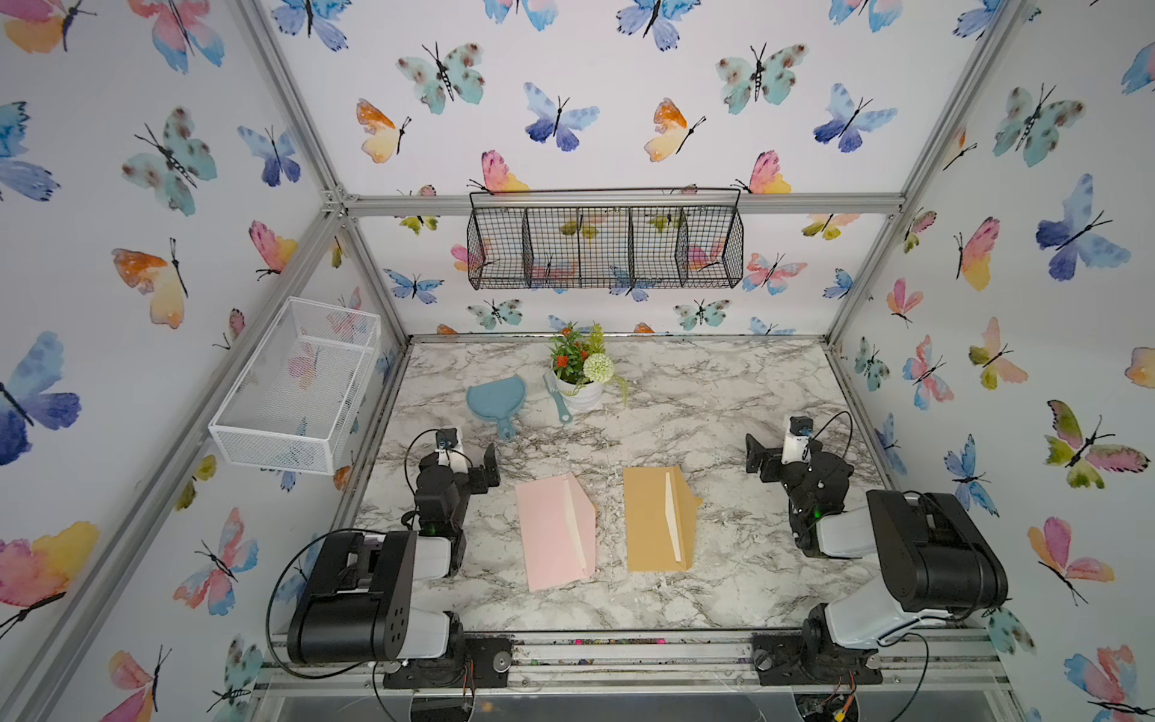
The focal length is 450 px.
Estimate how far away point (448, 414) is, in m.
1.081
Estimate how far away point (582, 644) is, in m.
0.779
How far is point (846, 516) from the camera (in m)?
0.637
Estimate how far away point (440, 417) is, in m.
1.079
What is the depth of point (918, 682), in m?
0.712
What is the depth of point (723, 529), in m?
0.905
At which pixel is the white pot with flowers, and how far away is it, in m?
(579, 361), 0.988 m
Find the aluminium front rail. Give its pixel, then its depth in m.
(709, 660), 0.767 m
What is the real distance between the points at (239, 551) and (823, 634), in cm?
90.9
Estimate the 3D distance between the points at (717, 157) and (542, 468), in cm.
73.8
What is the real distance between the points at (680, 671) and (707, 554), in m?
0.208
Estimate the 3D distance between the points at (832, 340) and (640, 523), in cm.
76.6
